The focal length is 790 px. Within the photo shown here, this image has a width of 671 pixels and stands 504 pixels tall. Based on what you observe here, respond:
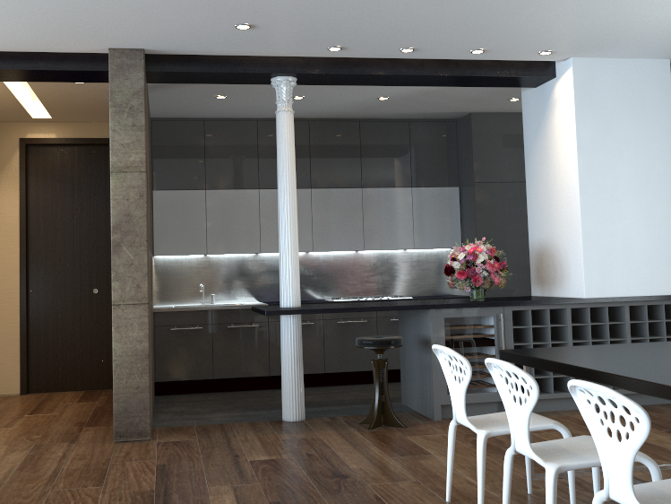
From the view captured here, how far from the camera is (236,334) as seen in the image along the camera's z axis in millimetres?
8405

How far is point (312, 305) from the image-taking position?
7001 millimetres

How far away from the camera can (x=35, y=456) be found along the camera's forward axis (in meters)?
5.54

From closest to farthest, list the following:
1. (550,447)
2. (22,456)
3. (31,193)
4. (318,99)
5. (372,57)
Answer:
(550,447)
(22,456)
(372,57)
(318,99)
(31,193)

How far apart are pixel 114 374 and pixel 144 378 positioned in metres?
0.23

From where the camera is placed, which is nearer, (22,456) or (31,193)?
(22,456)

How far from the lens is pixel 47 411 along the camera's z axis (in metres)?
7.45

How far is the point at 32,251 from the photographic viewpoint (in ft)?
28.5

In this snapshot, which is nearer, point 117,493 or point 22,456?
point 117,493

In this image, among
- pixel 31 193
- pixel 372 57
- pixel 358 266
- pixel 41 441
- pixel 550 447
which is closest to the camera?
pixel 550 447

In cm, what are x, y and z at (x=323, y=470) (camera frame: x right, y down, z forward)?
(-7, 134, 496)

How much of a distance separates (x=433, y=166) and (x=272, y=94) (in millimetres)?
2424

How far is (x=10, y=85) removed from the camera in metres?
7.22

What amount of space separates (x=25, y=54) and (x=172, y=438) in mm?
3223

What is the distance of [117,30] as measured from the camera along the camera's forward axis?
5.60 meters

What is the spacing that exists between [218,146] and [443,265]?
3091 mm

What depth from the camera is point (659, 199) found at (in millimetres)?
6972

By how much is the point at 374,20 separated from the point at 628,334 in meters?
3.48

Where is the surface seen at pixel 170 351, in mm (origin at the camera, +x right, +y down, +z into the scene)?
(-1716, 1029, 8253)

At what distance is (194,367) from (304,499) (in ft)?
13.7

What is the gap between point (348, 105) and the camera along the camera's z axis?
27.7ft

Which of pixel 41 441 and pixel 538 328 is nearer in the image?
pixel 41 441

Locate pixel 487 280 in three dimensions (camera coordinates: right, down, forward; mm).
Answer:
(1301, 239, 6878)
